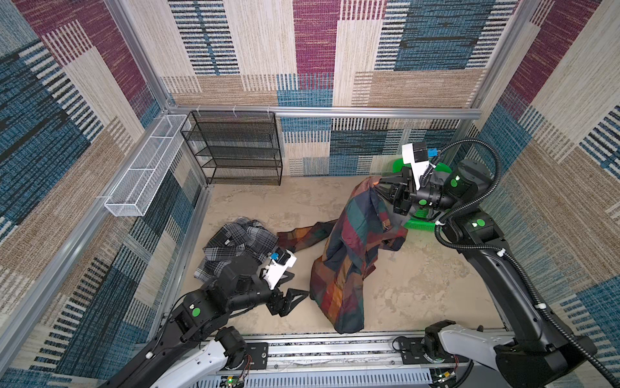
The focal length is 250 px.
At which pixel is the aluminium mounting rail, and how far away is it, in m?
(412, 356), 0.742 m
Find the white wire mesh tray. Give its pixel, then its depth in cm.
(134, 194), 71.7 cm
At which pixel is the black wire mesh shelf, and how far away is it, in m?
(229, 147), 1.131 m
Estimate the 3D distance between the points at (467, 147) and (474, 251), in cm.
76.8
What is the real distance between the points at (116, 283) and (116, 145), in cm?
40.0
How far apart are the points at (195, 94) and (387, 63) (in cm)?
71.2
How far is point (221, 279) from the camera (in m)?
0.493
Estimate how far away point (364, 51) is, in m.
0.819
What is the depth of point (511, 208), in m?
0.827
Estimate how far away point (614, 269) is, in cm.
54.5
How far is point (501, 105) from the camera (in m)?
0.855
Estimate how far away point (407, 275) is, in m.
0.912
